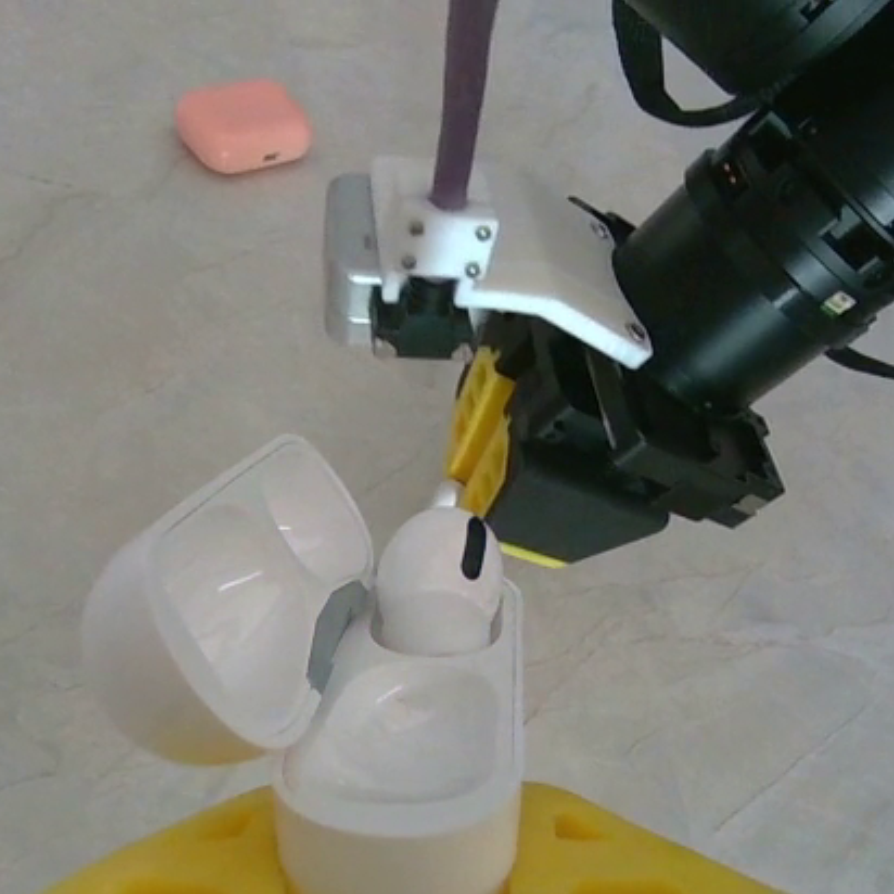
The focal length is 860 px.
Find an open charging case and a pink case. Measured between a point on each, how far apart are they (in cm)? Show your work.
Open charging case: at (398, 734), depth ≈ 7.2 cm
Pink case: at (239, 126), depth ≈ 37.9 cm
Gap in the image plane ≈ 20.6 cm
Depth gap = 37.9 − 7.2 = 30.7 cm
Straight-line distance = √(gap in the image plane² + depth gap²) = √(20.6² + 30.7²) = 37.0 cm
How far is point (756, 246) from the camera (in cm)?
19.4
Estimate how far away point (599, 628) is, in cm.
32.1
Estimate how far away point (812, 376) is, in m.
0.44
